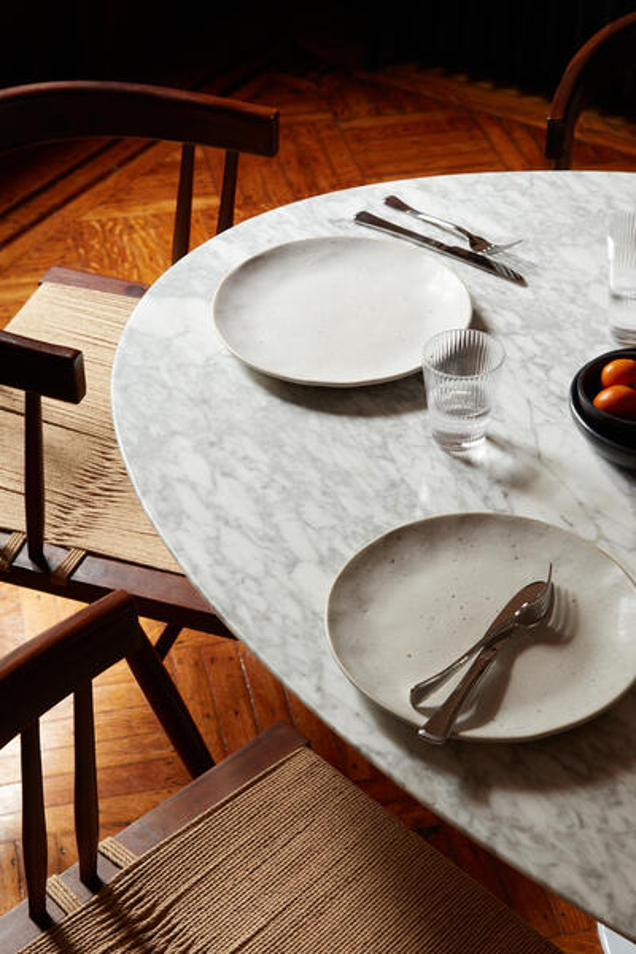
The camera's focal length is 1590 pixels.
What's the camera's distance to the silver knife near column 439, row 247?
1: 0.90 metres 2: 1.68 metres
2
Does the gap between the lens and the fluted glass near column 461, row 385 exceed 1.1 metres?
1: Yes 2: No
1
Determine whether the white ceramic plate near column 337, row 309 is located at a distance greater than 1 metre from the camera.
1: Yes 2: No
1
What's the camera's distance to point column 463, row 239?
1: 0.91 metres 2: 1.71 metres
2
